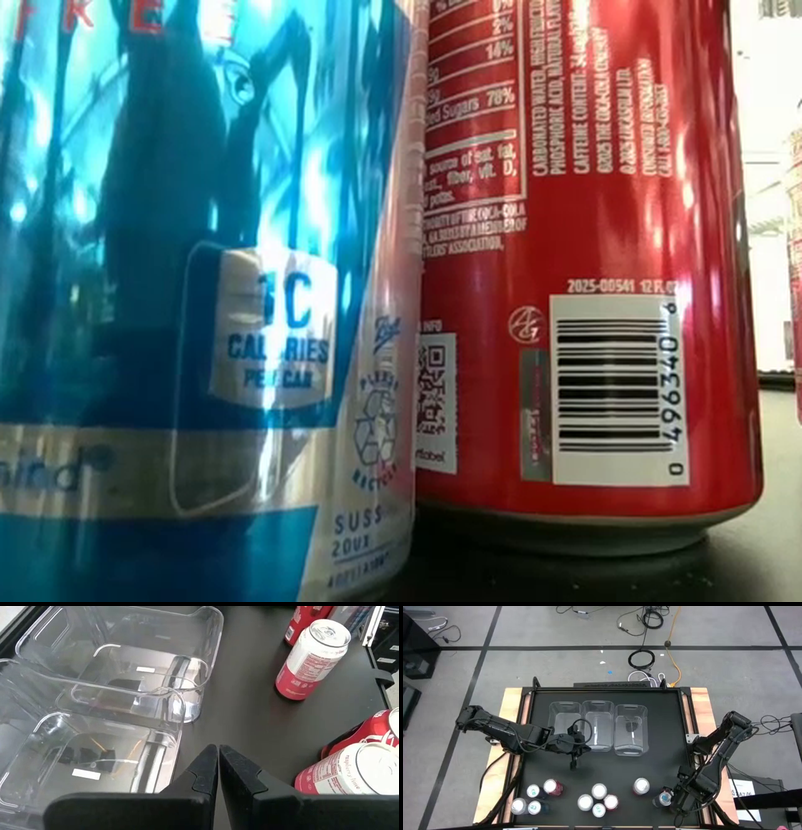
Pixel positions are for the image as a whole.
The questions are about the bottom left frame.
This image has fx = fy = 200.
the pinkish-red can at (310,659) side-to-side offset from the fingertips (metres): right: 0.142
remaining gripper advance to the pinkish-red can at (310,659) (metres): 0.197
